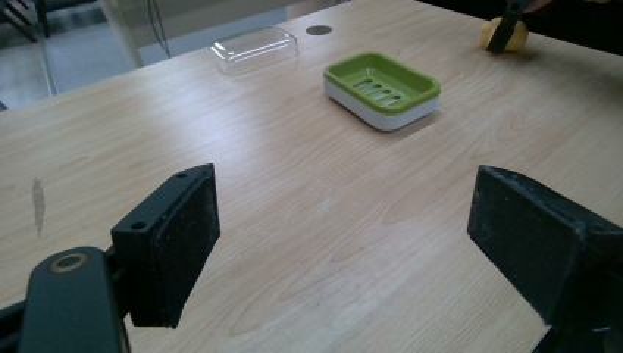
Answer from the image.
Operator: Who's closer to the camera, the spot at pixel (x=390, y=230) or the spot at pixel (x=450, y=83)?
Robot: the spot at pixel (x=390, y=230)
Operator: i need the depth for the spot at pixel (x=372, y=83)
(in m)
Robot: 0.417 metres
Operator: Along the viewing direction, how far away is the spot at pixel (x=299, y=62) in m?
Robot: 0.497 metres
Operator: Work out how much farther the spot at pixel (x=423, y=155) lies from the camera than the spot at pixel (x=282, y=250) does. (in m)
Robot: 0.069 metres
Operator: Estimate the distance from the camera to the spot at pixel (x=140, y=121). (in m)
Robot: 0.414 metres
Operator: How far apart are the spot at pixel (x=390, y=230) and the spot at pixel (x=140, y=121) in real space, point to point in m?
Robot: 0.344 metres
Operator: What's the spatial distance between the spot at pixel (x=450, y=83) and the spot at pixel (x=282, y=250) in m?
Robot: 0.326 metres
